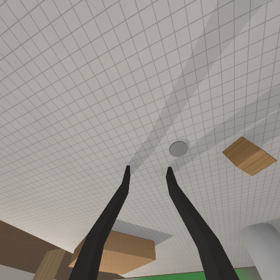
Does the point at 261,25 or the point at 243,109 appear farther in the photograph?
the point at 243,109

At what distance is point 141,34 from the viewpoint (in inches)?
3.15

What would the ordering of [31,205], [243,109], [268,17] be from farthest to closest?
[31,205] > [243,109] > [268,17]

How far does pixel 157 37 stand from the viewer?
0.265 feet

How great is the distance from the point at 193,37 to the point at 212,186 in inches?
7.02

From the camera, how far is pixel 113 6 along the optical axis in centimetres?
7.3

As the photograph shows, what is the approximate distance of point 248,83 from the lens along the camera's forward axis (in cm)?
9.5

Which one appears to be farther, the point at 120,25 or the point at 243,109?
the point at 243,109

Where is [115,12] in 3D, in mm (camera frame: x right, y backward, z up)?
(-16, -74, 84)

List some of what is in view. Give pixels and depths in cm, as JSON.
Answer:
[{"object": "coin", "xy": [178, 149], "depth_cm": 12.9}, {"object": "block", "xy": [248, 156], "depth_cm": 10.6}, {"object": "cup", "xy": [263, 249], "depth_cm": 19.6}, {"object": "box", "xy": [122, 253], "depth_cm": 22.2}]

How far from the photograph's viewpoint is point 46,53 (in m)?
0.086

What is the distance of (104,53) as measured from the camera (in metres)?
0.086

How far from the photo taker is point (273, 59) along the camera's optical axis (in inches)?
3.41

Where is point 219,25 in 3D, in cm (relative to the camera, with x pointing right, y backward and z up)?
(5.4, -7.7, 7.8)

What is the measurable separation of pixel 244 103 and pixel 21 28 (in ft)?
0.609

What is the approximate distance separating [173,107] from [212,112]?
0.125 feet

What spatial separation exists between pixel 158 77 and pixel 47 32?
0.085 m

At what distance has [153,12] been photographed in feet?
0.243
